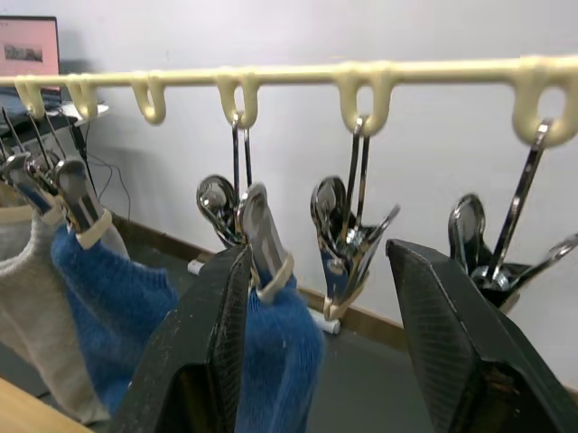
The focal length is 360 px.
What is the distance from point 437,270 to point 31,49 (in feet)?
4.320

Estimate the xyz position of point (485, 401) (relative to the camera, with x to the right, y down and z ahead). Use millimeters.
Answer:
(35, 33, 62)

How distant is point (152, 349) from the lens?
0.208 feet

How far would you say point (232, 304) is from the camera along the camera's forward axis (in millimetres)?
75

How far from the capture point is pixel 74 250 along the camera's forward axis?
179 mm

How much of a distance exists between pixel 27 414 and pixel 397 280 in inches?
12.01

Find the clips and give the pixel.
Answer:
[343,226]

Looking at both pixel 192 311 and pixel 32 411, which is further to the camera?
pixel 32 411

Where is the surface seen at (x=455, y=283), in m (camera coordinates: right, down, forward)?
(0.036, 0.015, 0.075)

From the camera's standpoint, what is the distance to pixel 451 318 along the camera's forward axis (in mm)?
68

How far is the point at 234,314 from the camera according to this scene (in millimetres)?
75

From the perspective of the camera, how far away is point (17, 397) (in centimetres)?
26.7

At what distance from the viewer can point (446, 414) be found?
0.221 feet

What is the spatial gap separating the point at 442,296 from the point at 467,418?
0.87 inches

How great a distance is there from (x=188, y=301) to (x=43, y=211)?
16.9 centimetres

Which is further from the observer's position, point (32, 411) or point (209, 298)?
point (32, 411)

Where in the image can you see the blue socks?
(272, 362)

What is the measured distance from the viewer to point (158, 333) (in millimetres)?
67
